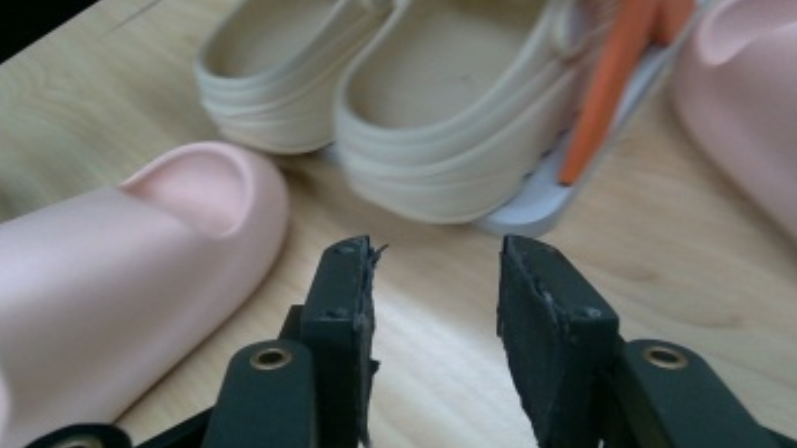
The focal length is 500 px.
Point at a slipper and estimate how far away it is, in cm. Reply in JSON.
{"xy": [88, 287], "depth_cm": 19.3}
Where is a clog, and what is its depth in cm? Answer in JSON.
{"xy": [303, 19], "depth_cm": 28.7}
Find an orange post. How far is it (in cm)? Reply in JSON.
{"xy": [647, 10], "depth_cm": 20.2}
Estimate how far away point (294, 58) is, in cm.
23.4
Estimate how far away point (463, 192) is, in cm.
20.6
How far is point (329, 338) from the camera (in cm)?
7.6
